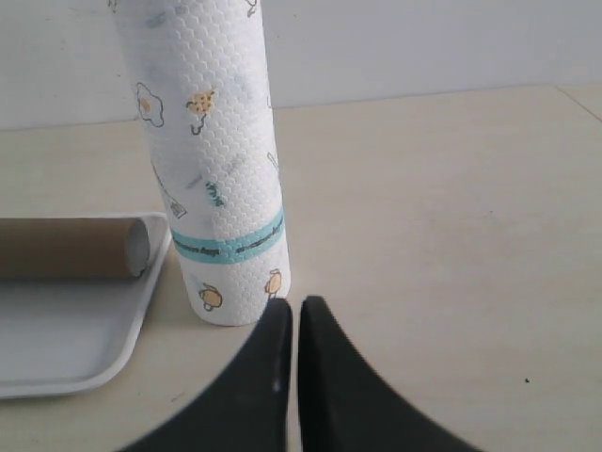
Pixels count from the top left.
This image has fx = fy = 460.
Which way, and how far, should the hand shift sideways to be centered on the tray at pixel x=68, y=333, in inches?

left by 6.8

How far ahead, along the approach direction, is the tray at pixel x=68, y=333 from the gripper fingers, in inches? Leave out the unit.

7.8

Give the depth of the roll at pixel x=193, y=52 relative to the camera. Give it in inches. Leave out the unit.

9.3

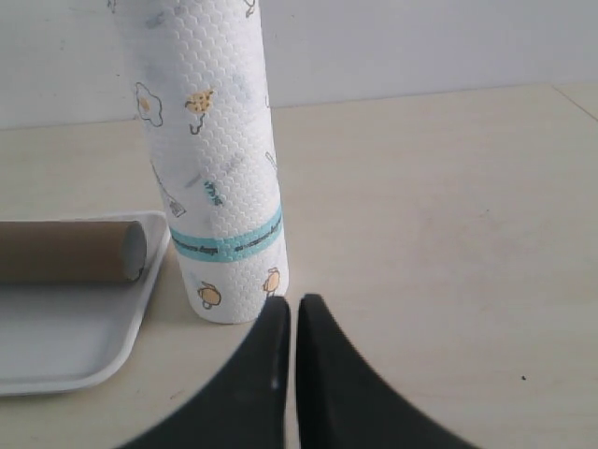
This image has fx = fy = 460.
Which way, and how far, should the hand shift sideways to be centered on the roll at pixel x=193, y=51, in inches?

left by 2.0

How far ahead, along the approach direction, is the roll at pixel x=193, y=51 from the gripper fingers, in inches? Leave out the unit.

5.8

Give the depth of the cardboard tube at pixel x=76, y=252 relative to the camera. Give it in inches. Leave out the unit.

14.6

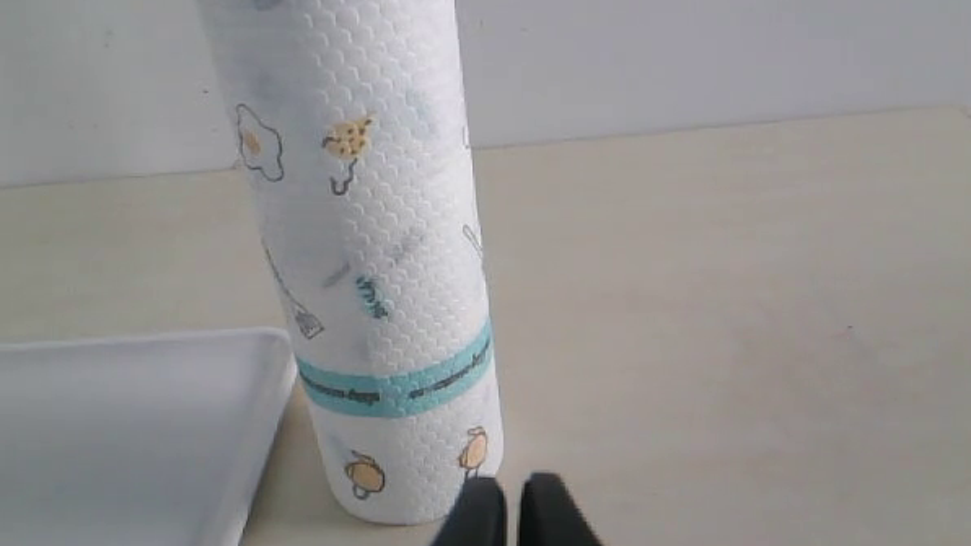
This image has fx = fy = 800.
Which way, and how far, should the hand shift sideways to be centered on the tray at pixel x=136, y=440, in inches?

left by 7.4

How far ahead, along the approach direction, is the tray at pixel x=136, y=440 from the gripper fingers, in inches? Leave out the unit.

10.2

